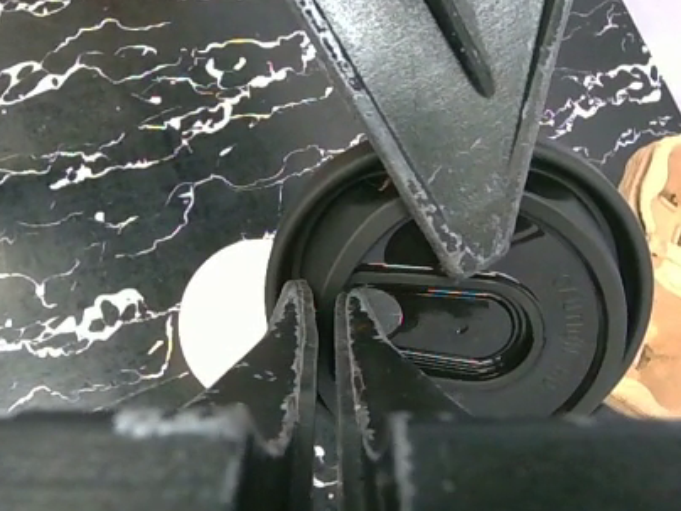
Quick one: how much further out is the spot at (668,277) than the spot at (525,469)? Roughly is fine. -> 17 inches.
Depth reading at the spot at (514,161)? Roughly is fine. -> 5 inches.
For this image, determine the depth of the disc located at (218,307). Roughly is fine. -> 13 inches.
